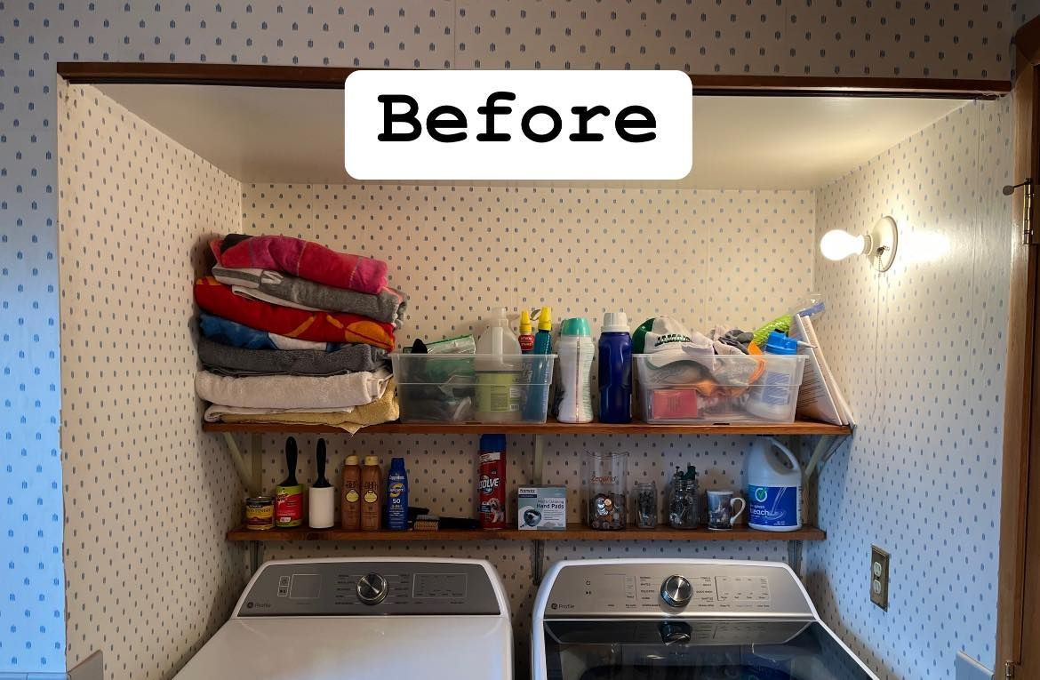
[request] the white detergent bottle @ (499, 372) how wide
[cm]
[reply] 12 cm.
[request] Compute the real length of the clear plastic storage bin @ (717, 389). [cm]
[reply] 42 cm.
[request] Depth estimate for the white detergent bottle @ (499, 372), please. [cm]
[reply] 242 cm.
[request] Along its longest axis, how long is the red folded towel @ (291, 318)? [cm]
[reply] 51 cm.
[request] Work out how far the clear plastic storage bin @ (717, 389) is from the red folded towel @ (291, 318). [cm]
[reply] 110 cm.
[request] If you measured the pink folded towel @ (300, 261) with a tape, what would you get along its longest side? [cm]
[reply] 45 cm.
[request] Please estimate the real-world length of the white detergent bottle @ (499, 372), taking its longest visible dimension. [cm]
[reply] 29 cm.
